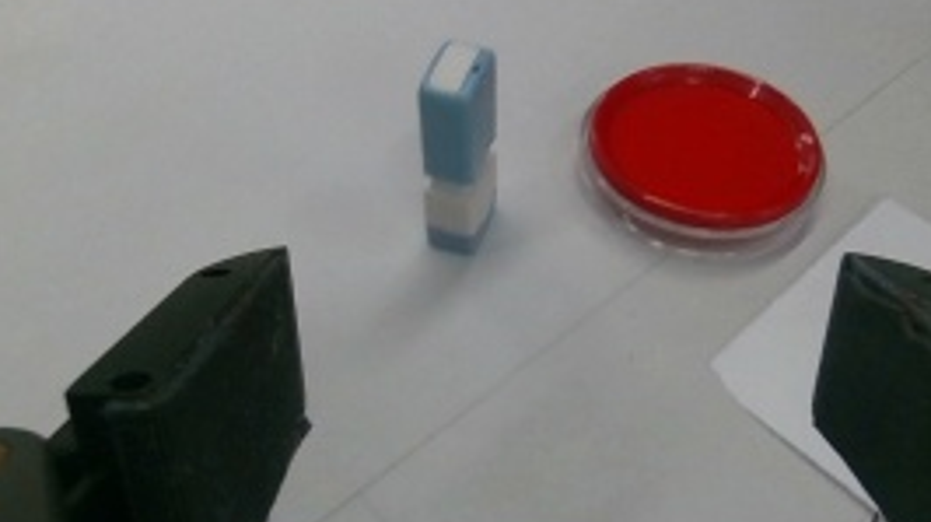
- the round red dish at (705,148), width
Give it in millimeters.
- about 76 millimeters
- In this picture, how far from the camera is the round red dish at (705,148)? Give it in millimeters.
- about 245 millimeters
